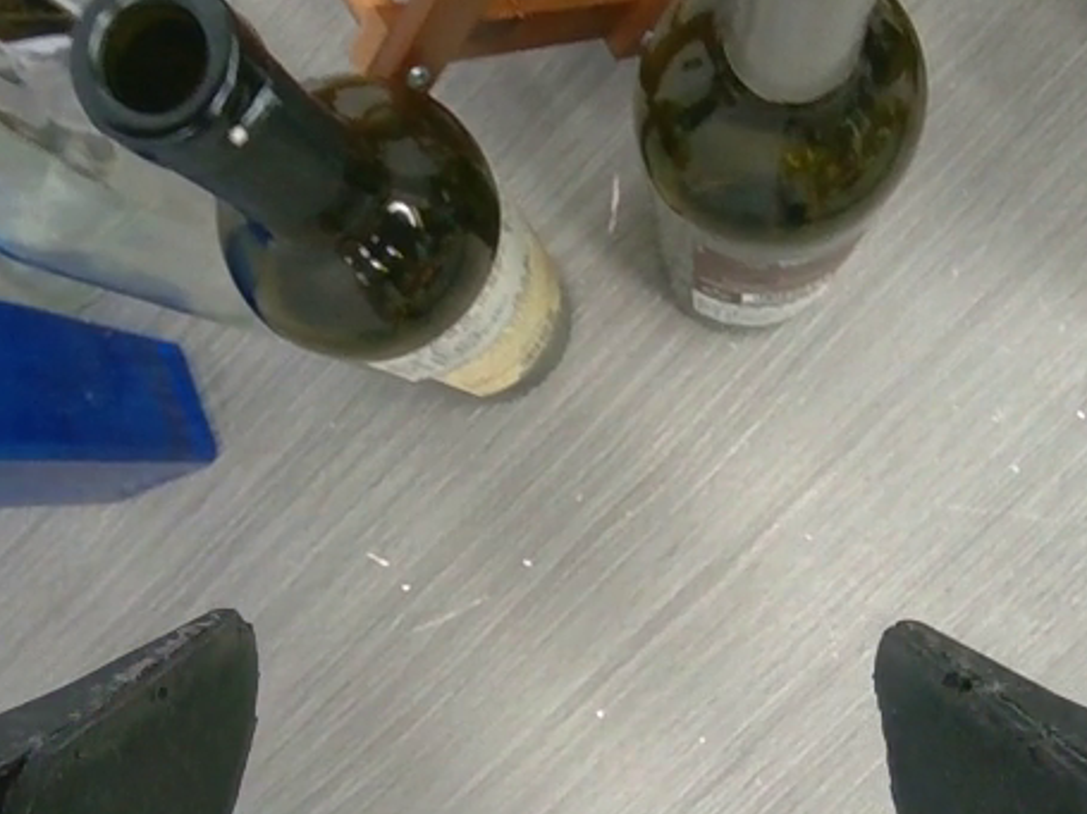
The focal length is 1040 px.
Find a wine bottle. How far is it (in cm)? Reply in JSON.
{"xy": [784, 89], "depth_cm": 21.8}
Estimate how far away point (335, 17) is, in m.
0.456
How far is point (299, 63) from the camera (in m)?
0.459
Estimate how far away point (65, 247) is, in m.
0.298
